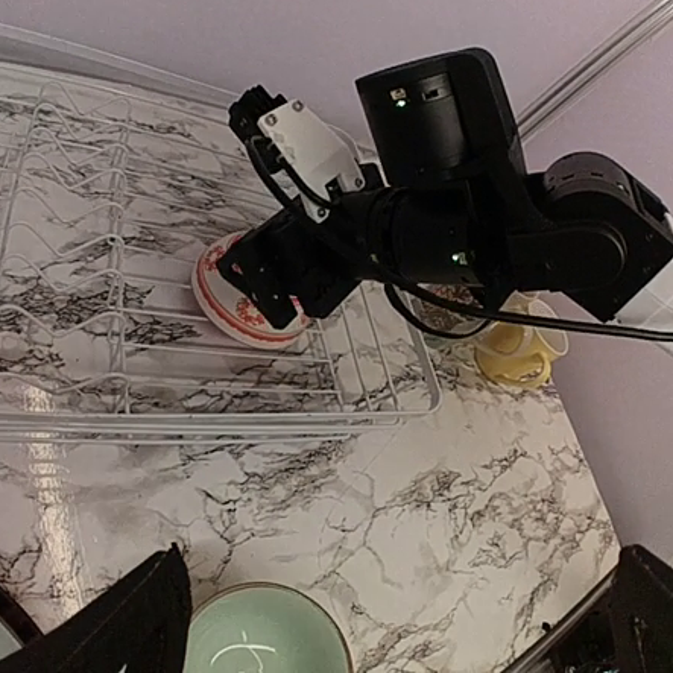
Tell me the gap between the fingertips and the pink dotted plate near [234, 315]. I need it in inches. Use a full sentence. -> The distance separating the pink dotted plate near [234, 315] from the fingertips is 13.4 inches.
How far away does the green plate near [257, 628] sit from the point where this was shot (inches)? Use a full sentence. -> The camera sees the green plate near [257, 628] at a depth of 10.7 inches.
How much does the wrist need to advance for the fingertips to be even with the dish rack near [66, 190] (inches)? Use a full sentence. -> The fingertips would come level with the dish rack after a forward move of 13.0 inches.
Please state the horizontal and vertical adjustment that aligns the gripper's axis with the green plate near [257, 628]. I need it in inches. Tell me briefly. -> Move 3.4 inches to the left and 8.0 inches down.
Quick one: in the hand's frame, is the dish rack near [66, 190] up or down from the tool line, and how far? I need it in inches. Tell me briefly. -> Move 1.2 inches up.
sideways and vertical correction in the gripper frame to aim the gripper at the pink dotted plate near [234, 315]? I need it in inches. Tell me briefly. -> It's 5.2 inches to the left and 3.1 inches down.
